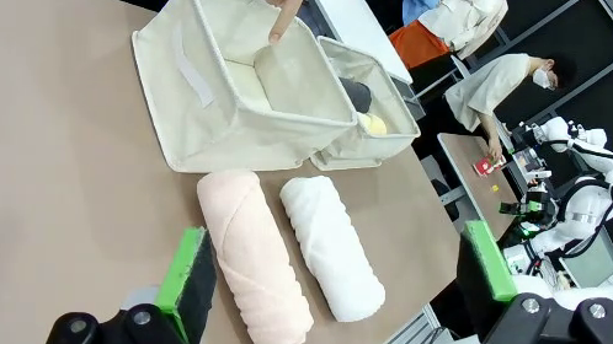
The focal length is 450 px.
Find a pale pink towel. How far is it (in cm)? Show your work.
Position in the image: (252, 258)
Opposite edges: (224, 273), (285, 249)
Size in pixels = √((285 - 224)² + (273 - 249)²) = 66 px
Physical size ≈ 7.2 cm
Depth = focal length · physical size / size in pixels = 450 · 7.2 / 66 = 49.1 cm
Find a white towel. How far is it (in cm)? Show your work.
Position in the image: (335, 258)
Opposite edges: (304, 260), (355, 235)
Size in pixels = √((355 - 304)² + (260 - 235)²) = 57 px
Physical size ≈ 7.8 cm
Depth = focal length · physical size / size in pixels = 450 · 7.8 / 57 = 61.6 cm
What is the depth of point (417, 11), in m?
2.126
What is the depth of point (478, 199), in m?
2.000
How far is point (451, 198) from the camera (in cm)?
210.8
